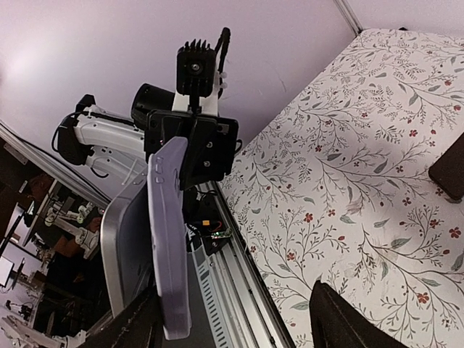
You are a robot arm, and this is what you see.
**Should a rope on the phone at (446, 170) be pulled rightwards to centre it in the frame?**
no

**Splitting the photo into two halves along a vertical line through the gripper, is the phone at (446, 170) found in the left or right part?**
right

